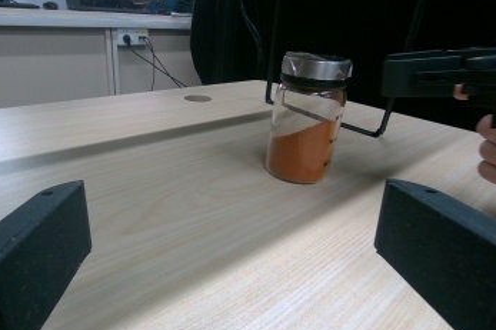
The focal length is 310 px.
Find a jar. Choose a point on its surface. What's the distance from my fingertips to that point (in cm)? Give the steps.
Where the fingertips would meet: pixel (232, 188), depth ≈ 11.4 cm
Jar: pixel (306, 117), depth ≈ 25.3 cm
Ahead = object depth − fingertip depth = 25.3 − 11.4 = 13.9 cm
Right of the fingertips ≈ 7.2 cm
Down from the fingertips ≈ -4.8 cm
Total distance = √(ahead² + right² + down²) = √(13.9² + 7.2² + (-4.8)²) = 16.4 cm
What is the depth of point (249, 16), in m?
1.54
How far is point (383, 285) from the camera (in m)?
0.18
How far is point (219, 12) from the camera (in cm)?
146.4
